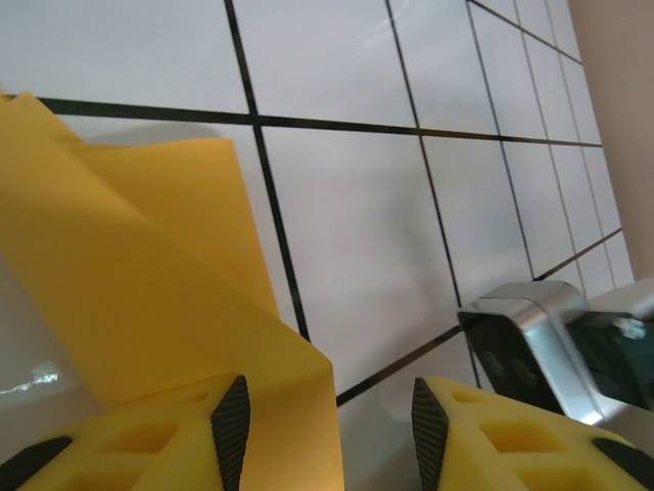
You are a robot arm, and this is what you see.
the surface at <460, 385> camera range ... 8.4 centimetres.
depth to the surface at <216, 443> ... 7.4 centimetres.
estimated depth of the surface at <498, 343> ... 13.2 centimetres.
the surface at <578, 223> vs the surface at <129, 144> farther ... The surface at <578, 223>.
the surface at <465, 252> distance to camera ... 21.6 centimetres.
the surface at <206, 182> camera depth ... 11.7 centimetres.
